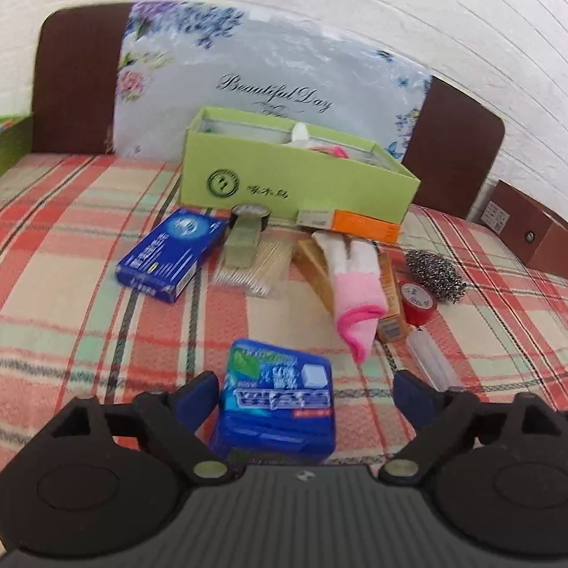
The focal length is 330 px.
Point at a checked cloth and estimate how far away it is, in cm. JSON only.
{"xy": [51, 330], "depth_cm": 17.6}
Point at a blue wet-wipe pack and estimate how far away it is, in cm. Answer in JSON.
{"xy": [277, 399], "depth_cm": 12.8}
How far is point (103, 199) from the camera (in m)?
0.31
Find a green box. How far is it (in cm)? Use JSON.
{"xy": [236, 158], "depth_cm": 31.1}
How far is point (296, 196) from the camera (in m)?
0.35
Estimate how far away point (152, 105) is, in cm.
37.9
